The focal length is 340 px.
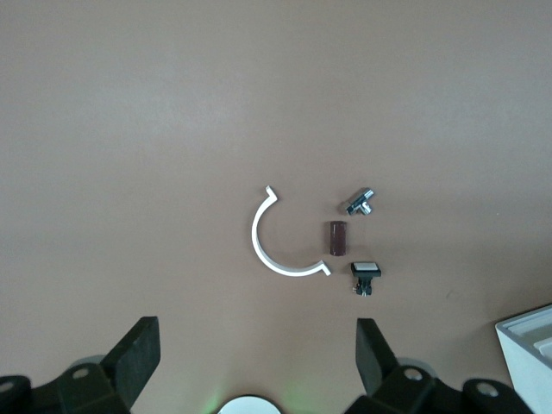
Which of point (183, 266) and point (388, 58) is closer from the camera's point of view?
point (388, 58)

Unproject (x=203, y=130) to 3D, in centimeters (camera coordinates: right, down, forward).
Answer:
(-13.4, -14.4, 60.1)

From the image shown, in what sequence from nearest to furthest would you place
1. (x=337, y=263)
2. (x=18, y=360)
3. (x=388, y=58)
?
(x=388, y=58), (x=337, y=263), (x=18, y=360)

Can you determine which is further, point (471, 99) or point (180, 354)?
point (180, 354)

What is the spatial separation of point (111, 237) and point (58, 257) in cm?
11.7

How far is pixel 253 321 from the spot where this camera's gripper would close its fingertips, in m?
0.53

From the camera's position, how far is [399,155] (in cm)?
60.4

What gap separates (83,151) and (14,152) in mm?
129

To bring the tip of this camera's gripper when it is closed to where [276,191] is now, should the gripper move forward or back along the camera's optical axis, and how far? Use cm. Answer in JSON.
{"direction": "forward", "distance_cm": 45.5}

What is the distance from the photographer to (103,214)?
2.071 feet

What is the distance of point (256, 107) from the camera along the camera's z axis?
592 millimetres

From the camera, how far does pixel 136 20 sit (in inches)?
22.39

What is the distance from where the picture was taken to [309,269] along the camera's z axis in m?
0.63

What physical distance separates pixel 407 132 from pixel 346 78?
0.14 m

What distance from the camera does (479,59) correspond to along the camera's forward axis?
0.57 meters

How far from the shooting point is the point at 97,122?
1.969 feet

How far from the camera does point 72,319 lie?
672mm

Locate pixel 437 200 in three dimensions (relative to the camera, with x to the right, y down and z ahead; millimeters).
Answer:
(295, -19, 617)

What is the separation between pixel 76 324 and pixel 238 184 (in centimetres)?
44.2

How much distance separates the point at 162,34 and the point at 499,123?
613 millimetres

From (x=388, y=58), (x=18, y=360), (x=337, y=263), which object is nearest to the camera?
(x=388, y=58)

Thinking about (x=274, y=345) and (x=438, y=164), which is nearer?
(x=438, y=164)

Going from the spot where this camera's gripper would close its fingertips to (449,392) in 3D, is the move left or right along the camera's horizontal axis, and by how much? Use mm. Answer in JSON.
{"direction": "right", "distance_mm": 64}

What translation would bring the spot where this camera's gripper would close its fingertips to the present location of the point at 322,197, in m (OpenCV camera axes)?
(0.090, -0.087, 0.455)

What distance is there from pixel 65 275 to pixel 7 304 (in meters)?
0.14

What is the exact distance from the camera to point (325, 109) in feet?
1.94

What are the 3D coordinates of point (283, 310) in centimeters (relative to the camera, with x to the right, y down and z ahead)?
(0.9, 19.9, 66.2)
